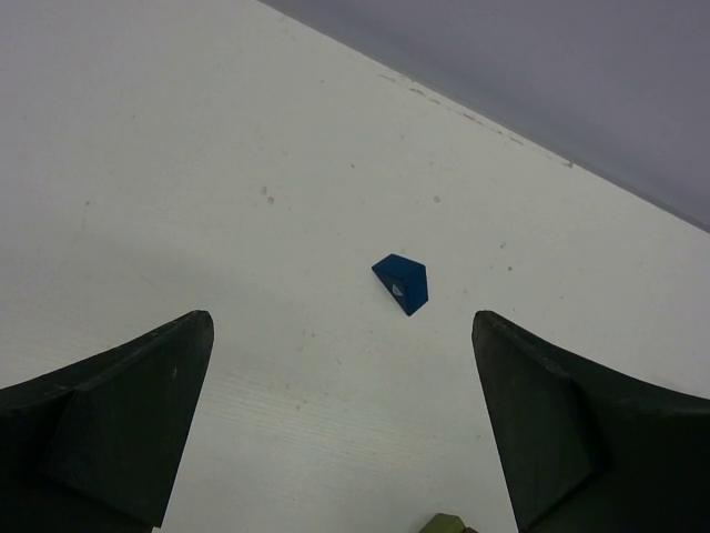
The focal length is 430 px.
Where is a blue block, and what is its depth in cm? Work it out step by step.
Position in the image: (403, 274)
Endpoints: (388, 255), (425, 302)
Size in pixels = √((425 - 388)² + (302 - 255)²) = 60 px
Real size ≈ 5.6 cm
Distance = focal length × real size / size in pixels = 430 × 5.6 / 60 = 40.1 cm
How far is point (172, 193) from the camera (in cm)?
35.5
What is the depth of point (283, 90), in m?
0.444
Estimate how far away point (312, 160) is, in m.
0.423
